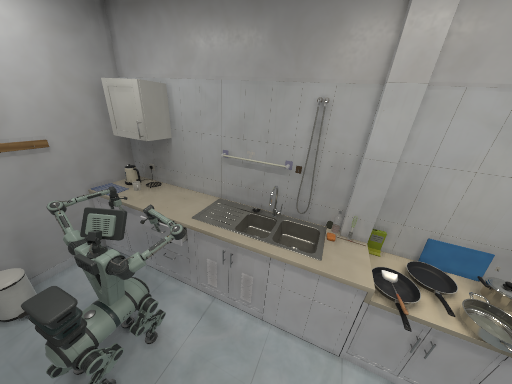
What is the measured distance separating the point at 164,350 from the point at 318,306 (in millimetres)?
1266

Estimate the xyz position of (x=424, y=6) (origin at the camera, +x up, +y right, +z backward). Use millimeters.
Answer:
(1029, 934, -1059)

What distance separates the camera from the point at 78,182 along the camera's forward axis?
6.849 ft

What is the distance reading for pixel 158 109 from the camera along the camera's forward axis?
197.1 cm

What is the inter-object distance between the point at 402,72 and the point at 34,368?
126.01 inches

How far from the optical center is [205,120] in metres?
1.957

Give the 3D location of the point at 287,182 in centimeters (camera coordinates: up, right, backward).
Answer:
(9.1, 30.3, -183.9)

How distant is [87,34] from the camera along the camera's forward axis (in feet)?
6.189

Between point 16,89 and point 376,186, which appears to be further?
point 16,89

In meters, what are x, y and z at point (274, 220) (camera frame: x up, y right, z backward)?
(-0.283, 0.184, -1.898)

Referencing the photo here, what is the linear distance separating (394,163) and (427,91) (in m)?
0.481

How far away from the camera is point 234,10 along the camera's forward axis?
1517 mm

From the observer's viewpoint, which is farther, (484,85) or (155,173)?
(155,173)

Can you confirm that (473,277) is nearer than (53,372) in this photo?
No

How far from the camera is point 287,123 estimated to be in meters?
1.650

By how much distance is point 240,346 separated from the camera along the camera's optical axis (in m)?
1.580

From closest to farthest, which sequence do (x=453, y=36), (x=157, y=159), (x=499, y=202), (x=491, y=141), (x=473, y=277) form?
(x=453, y=36), (x=491, y=141), (x=499, y=202), (x=473, y=277), (x=157, y=159)

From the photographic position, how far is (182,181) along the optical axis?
7.832ft

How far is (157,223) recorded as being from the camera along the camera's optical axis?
63.39 inches

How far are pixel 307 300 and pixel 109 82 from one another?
8.725 ft

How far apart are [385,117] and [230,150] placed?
1.324 meters

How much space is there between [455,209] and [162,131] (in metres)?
2.682

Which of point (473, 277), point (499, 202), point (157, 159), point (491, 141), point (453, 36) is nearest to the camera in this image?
point (453, 36)
